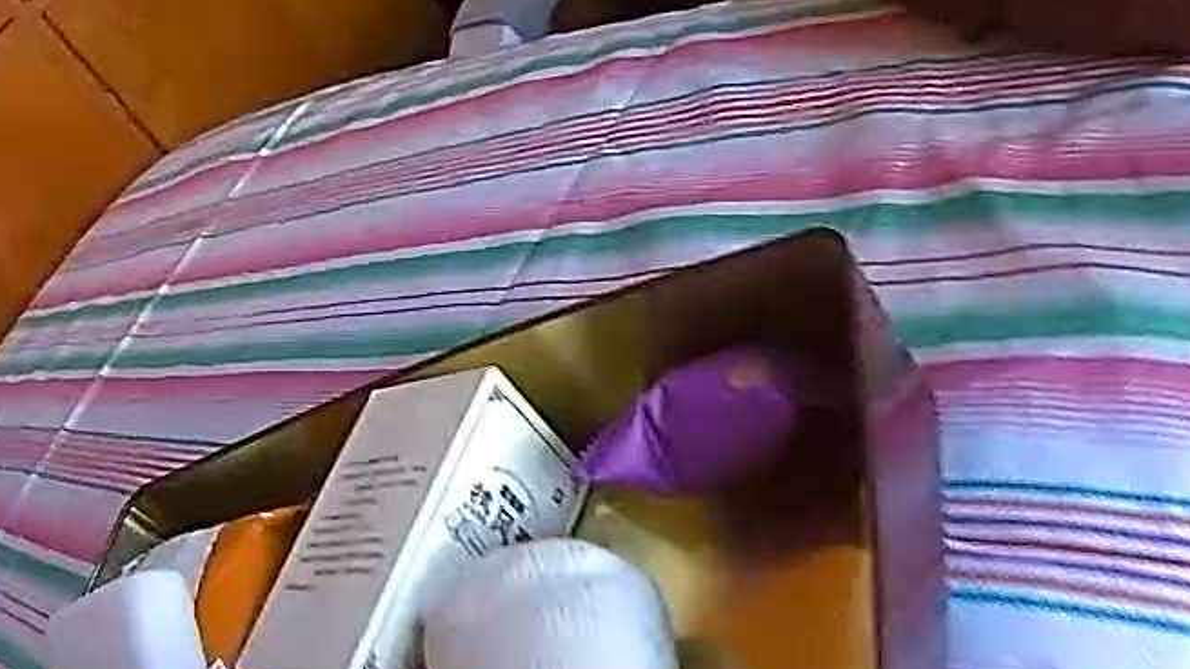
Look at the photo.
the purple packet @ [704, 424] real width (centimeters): 3.2
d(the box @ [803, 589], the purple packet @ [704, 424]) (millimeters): 47
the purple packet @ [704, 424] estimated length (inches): 2.3
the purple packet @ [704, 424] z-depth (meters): 0.266
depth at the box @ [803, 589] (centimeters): 26.8
